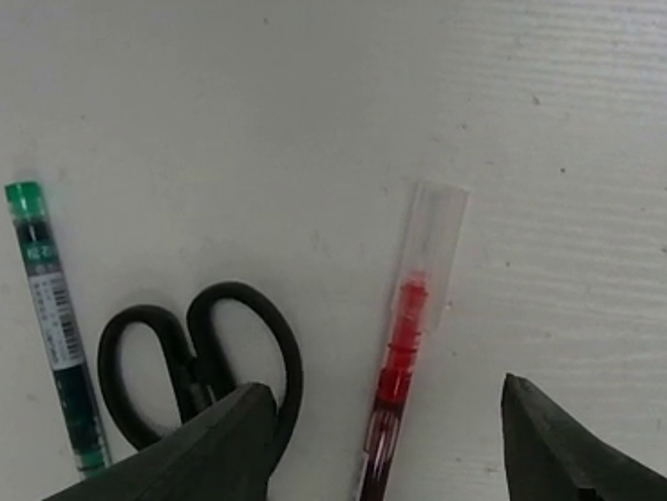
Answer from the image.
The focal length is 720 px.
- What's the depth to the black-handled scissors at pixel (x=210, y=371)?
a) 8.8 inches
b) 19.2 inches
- a
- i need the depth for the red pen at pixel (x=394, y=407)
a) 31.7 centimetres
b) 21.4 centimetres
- b
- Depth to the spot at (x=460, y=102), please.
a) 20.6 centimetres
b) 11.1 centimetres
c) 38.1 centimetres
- a
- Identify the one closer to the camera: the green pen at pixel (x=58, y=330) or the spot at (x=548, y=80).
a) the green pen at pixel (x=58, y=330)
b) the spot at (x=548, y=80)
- b
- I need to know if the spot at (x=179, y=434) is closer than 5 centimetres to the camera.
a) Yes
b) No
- b
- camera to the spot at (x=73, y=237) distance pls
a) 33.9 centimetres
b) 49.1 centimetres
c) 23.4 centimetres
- c
